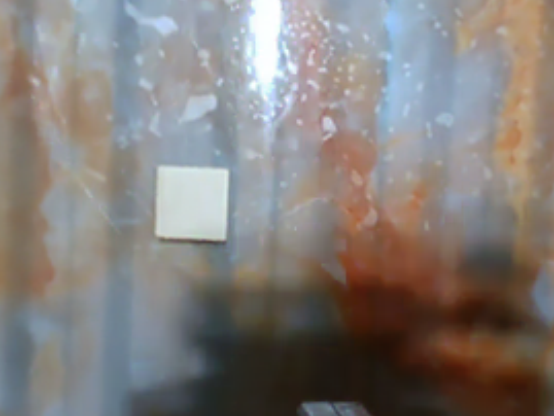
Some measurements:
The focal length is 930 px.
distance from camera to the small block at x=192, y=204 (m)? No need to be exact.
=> 0.38 meters, roughly.
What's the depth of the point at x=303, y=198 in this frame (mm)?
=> About 413 millimeters.
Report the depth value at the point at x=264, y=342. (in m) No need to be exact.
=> It's roughly 0.42 meters from the lens.
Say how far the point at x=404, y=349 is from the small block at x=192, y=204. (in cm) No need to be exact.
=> Around 12 centimeters, point to point.
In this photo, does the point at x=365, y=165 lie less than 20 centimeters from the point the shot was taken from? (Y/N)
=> N.
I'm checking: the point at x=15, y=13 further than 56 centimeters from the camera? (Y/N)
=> N.
